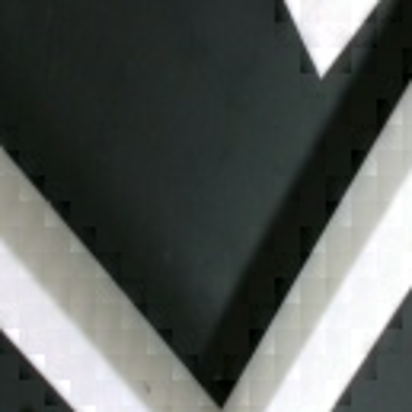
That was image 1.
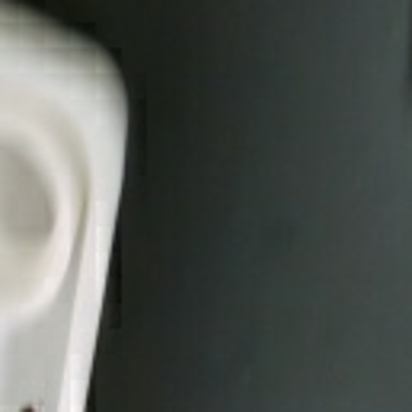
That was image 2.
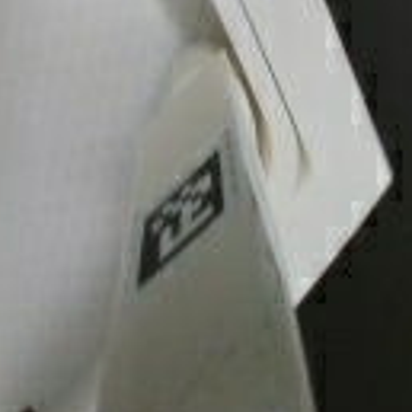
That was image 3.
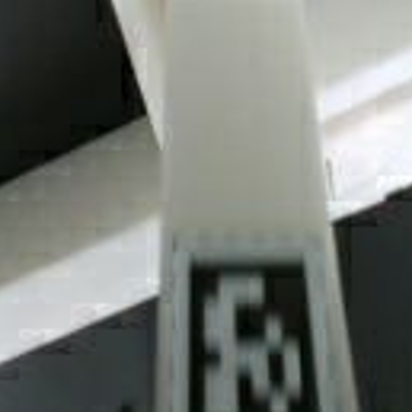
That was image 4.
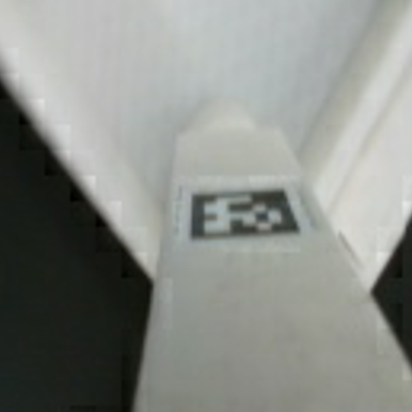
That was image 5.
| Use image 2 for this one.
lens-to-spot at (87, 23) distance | 14.8 centimetres |
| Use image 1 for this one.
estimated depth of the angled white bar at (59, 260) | 21.2 centimetres |
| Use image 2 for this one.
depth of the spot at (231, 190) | 16.1 centimetres |
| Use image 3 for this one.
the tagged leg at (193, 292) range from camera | 8.9 centimetres |
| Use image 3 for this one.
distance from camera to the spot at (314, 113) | 16.6 centimetres |
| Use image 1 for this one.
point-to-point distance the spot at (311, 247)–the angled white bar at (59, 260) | 10.7 centimetres |
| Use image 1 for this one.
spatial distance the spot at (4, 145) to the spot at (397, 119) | 16.1 centimetres |
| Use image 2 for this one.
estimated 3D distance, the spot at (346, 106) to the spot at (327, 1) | 2.0 centimetres |
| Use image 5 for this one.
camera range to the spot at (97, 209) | 18.8 centimetres |
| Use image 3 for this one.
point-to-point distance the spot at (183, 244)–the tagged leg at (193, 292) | 1.4 centimetres |
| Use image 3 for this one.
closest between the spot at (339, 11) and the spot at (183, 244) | The spot at (183, 244) |
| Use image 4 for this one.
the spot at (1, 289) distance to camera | 16.8 centimetres |
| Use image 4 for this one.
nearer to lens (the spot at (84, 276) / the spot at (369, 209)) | The spot at (84, 276) |
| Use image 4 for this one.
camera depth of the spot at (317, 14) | 15.4 centimetres |
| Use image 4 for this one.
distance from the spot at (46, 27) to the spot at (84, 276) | 4.6 centimetres |
